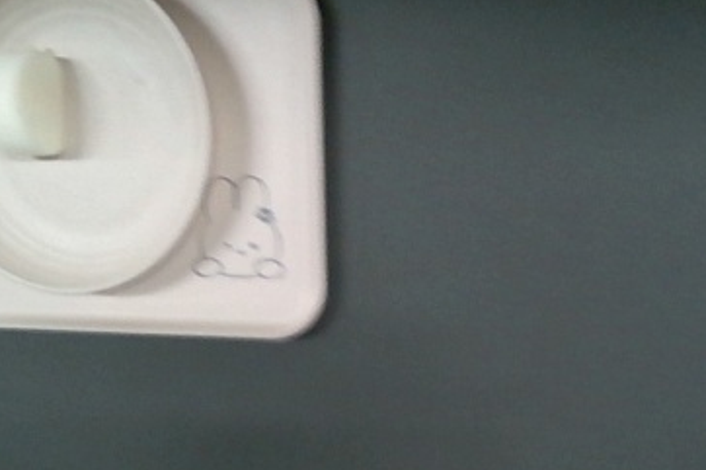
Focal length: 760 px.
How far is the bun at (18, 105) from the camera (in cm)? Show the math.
Actual span ≈ 6.1 cm
Endpoints: (18, 53), (18, 155)
Apparent span = 155 − 53 = 102 px
Depth = focal length × actual span / apparent span = 760 × 6.1 / 102 = 45.5 cm
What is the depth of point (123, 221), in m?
0.481
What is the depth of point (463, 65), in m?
0.430
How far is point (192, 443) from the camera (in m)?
0.499
